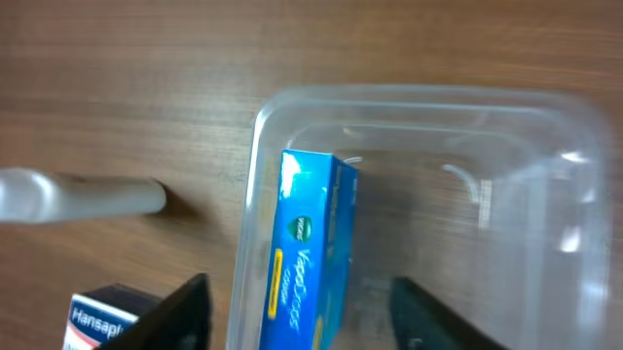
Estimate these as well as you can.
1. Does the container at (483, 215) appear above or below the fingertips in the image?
Above
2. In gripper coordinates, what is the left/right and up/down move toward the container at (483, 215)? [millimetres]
Right by 114 millimeters, then down by 39 millimeters
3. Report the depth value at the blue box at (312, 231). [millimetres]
146 millimeters
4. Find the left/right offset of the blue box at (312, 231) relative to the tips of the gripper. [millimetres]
Right by 2 millimeters
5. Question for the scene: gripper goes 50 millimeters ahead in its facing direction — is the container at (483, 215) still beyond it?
Yes
